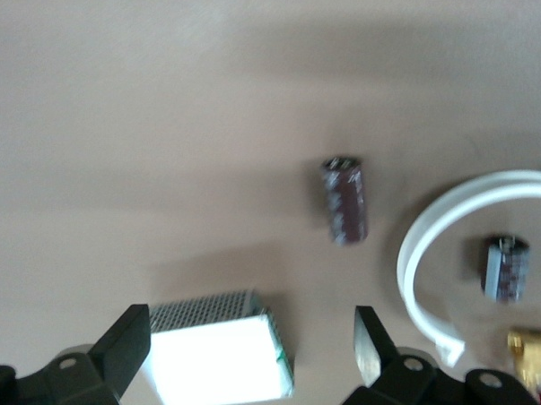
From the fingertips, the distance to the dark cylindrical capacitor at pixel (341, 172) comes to 13 cm.
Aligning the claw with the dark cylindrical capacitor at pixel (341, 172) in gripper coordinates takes 6 cm right and 7 cm up.
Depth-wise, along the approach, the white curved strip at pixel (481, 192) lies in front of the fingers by 9 cm.
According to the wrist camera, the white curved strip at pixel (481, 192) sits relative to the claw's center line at 6 cm up.
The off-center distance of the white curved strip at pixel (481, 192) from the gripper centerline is 16 cm right.
